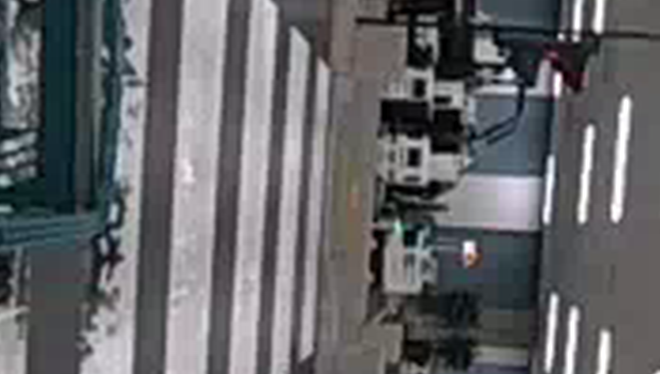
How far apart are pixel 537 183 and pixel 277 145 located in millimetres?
9993

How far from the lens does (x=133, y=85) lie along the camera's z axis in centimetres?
272.7

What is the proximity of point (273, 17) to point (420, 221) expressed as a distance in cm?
574.7

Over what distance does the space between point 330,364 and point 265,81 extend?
3041mm

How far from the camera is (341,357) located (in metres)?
6.709

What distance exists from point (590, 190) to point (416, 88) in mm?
2591

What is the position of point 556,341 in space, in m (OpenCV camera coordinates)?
(3.256, 2.242, 11.736)

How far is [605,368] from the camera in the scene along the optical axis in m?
8.241

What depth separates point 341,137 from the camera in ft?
22.700

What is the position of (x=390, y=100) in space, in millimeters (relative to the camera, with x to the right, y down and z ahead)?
(658, -940, 9254)

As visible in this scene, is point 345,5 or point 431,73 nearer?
point 345,5

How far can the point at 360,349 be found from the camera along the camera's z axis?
6.931 meters

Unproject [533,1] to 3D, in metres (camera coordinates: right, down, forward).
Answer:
(3.411, -3.075, 14.301)

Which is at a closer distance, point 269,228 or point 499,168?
point 269,228

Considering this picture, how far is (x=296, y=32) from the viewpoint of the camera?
16.580ft

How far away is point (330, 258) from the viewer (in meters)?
6.833

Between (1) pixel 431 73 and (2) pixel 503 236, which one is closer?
(1) pixel 431 73

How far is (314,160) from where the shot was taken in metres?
5.974

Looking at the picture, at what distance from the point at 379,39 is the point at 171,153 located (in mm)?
3951

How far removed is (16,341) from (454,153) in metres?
8.393

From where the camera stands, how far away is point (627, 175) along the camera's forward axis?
26.895ft

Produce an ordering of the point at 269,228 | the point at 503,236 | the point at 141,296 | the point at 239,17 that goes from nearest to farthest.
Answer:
the point at 141,296
the point at 239,17
the point at 269,228
the point at 503,236

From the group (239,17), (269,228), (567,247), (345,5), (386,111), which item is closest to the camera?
(239,17)
